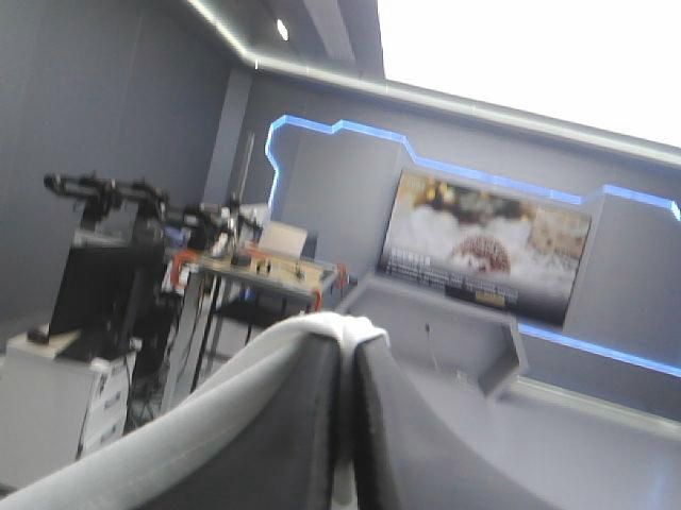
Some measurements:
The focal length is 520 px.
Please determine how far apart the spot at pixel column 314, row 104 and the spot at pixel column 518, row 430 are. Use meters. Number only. 3.81
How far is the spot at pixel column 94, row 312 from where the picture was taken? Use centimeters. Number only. 227
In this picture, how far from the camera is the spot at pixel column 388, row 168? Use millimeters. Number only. 5695
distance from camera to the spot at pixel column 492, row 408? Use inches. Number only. 181
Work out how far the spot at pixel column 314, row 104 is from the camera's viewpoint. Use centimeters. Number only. 583
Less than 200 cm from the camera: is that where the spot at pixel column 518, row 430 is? no
